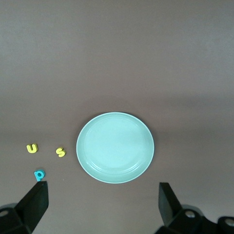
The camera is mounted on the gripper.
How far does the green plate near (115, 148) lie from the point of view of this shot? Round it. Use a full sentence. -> The photo places the green plate near (115, 148) at a depth of 50 cm.
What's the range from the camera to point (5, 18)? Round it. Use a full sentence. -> Point (5, 18) appears at a camera distance of 41 cm.
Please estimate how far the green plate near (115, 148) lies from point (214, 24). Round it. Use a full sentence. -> Point (214, 24) lies at a distance from the green plate near (115, 148) of about 38 cm.
